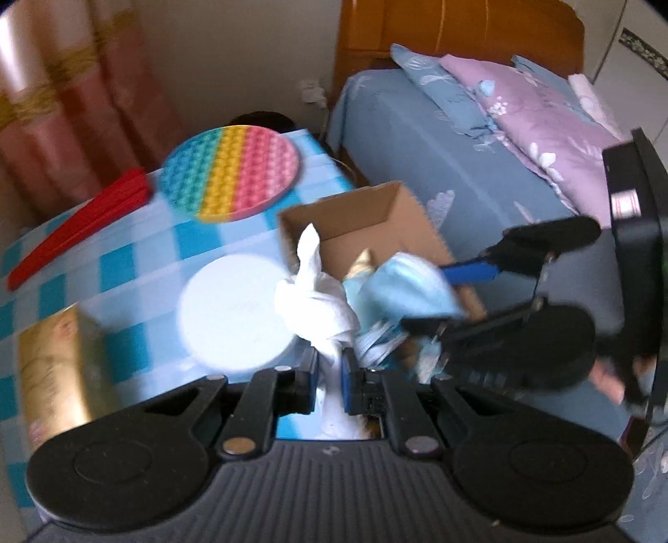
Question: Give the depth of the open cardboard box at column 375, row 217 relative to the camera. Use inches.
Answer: approx. 14.1 in

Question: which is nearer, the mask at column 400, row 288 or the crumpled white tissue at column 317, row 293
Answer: the crumpled white tissue

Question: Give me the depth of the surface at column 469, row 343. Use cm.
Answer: approx. 16.0 cm

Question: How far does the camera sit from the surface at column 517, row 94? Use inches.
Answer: approx. 26.3 in

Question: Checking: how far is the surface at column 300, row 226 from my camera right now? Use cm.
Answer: approx. 31.4 cm

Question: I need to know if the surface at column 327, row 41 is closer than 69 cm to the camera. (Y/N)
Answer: N

